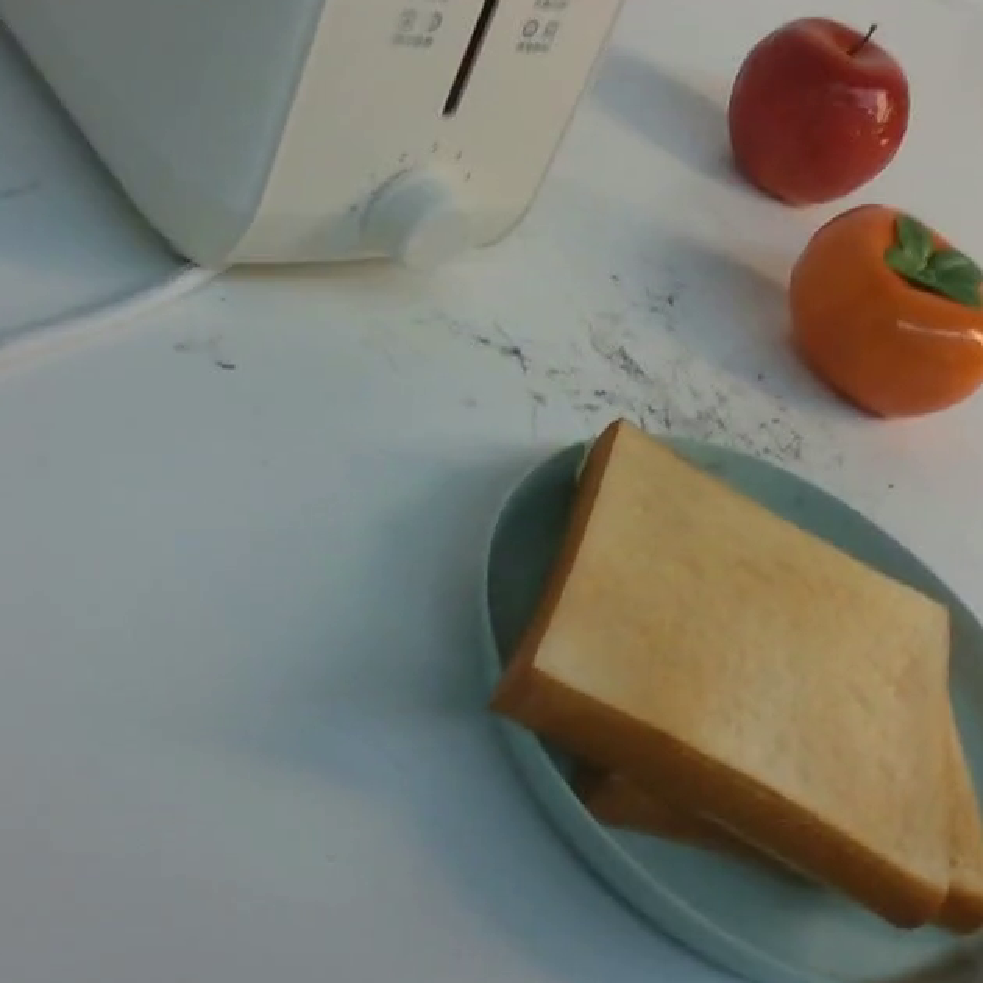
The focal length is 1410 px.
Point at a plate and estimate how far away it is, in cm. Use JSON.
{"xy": [765, 922], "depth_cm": 33.1}
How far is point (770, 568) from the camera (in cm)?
38.4
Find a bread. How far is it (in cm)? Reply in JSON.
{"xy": [731, 660], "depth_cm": 34.6}
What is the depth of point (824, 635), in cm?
37.5
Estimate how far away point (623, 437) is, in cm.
38.1
